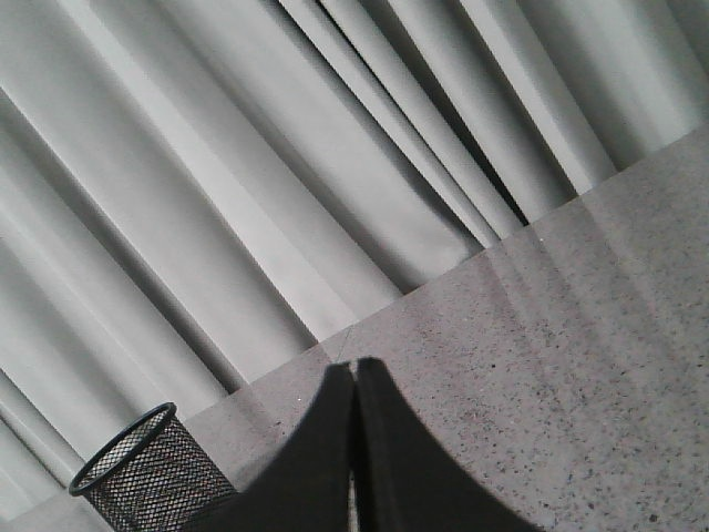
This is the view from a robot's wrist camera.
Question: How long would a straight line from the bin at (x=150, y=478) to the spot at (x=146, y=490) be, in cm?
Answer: 0.8

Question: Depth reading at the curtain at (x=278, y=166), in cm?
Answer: 65.2

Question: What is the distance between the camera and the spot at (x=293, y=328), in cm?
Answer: 72.5

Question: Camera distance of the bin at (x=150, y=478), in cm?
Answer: 39.0

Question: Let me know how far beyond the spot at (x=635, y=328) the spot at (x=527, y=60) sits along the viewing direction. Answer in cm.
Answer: 25.9

